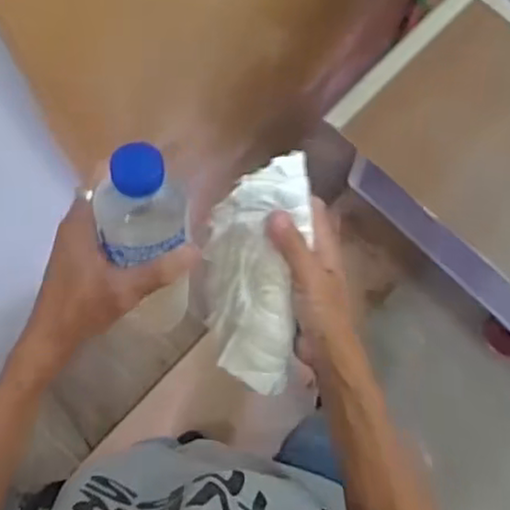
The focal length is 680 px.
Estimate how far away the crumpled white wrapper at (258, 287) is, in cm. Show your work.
Edges: (294, 150), (250, 388)
True span ≈ 19.5 cm
Apparent span = √((294 − 250)² + (388 − 150)²) = 242 px
Distance from the camera = focal length × true span ÷ apparent span = 680 × 19.5 ÷ 242 = 54.8 cm
